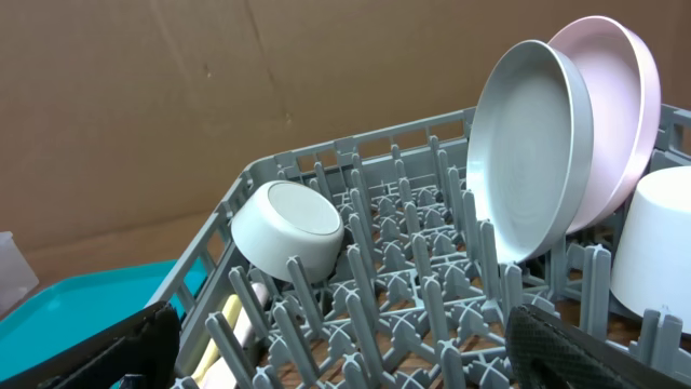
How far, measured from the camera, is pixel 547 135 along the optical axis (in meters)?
0.273

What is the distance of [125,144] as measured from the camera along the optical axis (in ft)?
2.077

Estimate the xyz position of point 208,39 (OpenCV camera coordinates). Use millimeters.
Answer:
(-208, -240, 545)

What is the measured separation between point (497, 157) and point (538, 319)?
292 millimetres

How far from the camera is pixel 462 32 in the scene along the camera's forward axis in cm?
52.2

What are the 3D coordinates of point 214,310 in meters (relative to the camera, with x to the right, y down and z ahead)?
(-0.123, 0.113, 0.334)

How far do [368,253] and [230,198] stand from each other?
7.25 inches

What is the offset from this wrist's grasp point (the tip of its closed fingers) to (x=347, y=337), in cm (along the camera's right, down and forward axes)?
(0.4, 8.2, 18.7)

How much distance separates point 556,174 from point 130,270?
1.813 ft

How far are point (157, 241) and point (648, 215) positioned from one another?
0.667 metres

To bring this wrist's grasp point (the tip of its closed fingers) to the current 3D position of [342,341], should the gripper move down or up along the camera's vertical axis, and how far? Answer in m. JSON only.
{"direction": "down", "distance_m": 0.087}

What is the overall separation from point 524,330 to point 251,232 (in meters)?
0.269

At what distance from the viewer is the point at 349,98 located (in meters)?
0.575

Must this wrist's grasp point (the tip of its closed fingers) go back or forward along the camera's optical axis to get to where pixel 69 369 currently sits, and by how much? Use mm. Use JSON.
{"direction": "back", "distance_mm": 36}

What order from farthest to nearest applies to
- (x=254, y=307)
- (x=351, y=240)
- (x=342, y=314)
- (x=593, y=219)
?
(x=351, y=240)
(x=342, y=314)
(x=254, y=307)
(x=593, y=219)

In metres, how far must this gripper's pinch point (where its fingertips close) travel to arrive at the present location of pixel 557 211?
0.185

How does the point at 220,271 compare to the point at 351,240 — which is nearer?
the point at 220,271

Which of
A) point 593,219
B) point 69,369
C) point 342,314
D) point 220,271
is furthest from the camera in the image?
point 220,271

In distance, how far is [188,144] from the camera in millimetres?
627

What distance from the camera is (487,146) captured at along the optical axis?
0.365m

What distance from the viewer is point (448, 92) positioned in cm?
56.1

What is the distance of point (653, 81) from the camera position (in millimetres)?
225

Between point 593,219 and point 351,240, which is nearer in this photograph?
point 593,219

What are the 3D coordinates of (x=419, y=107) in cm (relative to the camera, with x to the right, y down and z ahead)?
(12.7, -14.0, 57.5)

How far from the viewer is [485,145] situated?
1.206ft

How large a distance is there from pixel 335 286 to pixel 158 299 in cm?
16.4
